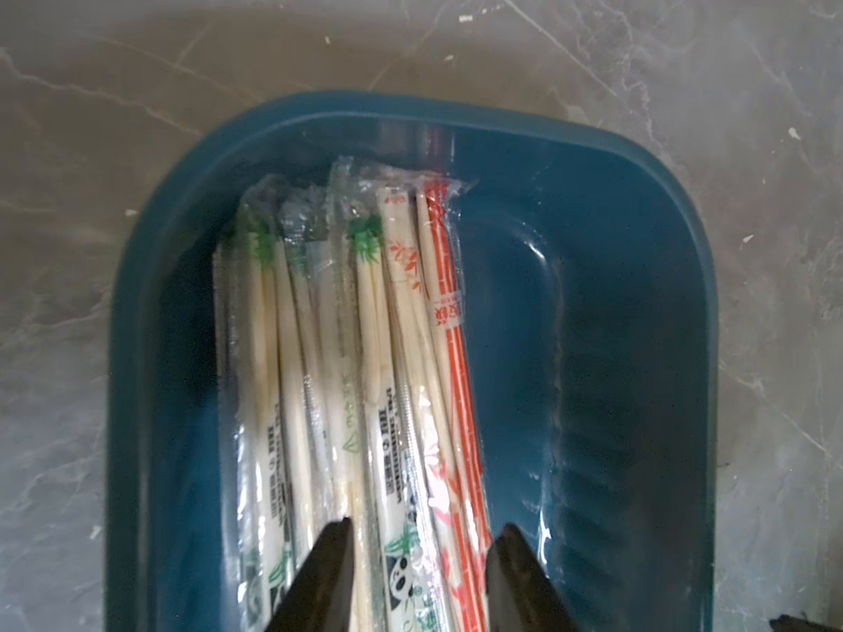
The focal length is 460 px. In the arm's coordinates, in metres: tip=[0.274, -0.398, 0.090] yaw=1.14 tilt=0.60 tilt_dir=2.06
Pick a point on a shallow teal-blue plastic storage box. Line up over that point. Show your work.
Shallow teal-blue plastic storage box: pixel (591, 298)
Where the gripper would land: (349, 465)
Offset right in the image ~ 0.096 m
Offset up in the image ~ 0.046 m
Image right, in the arm's axes = (cos(yaw), sin(yaw)) = (cos(1.14), sin(1.14)) = (0.418, 0.909)
Image up, in the arm's axes = (-sin(yaw), cos(yaw)) = (-0.909, 0.418)
Move = offset right * image right + offset up * image up = 0.096 * (0.418, 0.909) + 0.046 * (-0.909, 0.418) = (-0.002, 0.106) m
Target = tip + move = (0.274, -0.398) + (-0.002, 0.106) = (0.272, -0.292) m
Distance to move = sqrt((-0.002)**2 + 0.106**2) = 0.106 m
Already lined up (within 0.02 m)? 0.106 >= 0.02, so no
